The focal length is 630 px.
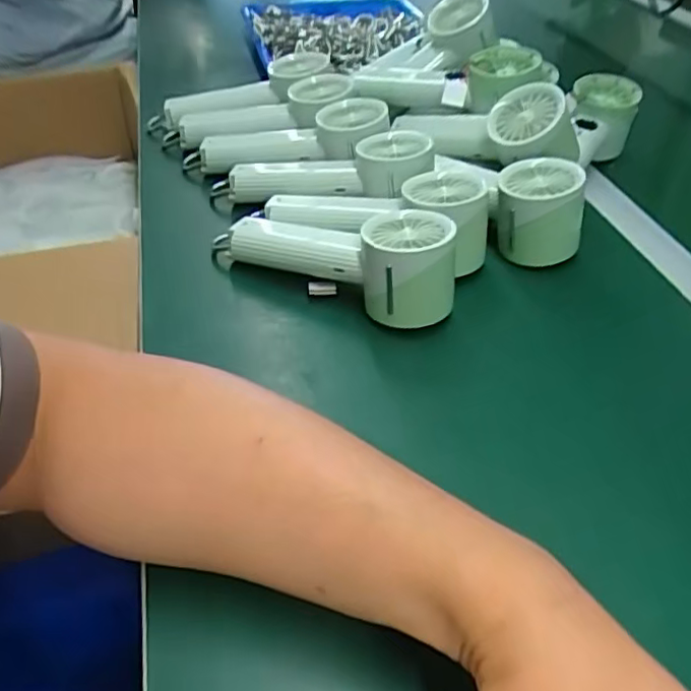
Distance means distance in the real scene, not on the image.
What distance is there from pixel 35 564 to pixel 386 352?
63.5 centimetres

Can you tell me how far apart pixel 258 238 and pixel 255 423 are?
231 millimetres

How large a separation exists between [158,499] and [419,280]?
0.700 ft

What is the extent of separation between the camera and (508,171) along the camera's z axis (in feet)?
1.586

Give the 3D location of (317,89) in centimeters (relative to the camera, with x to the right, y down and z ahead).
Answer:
(-2.7, -24.4, 59.7)

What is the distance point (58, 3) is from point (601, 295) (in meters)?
0.983

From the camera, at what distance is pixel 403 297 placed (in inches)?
16.21

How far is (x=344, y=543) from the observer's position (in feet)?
0.786

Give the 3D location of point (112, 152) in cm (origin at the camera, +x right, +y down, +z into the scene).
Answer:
(-35.2, -29.0, 94.5)

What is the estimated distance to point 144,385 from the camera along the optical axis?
29.8 cm

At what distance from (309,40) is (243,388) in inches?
22.54

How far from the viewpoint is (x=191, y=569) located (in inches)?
11.38

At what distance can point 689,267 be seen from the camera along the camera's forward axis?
0.446 metres

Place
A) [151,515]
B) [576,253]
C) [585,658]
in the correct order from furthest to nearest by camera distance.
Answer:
1. [576,253]
2. [151,515]
3. [585,658]

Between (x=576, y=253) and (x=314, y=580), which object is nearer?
(x=314, y=580)

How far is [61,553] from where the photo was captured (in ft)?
2.665

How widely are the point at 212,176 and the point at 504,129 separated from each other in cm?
27.1

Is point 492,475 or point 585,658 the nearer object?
point 585,658

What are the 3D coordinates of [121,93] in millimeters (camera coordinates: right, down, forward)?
(-298, -334, 833)

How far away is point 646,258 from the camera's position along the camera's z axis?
0.457 m

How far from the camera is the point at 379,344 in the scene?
0.427m

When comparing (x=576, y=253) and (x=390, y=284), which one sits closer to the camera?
(x=390, y=284)

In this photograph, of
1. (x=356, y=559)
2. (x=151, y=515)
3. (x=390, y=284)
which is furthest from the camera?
(x=390, y=284)
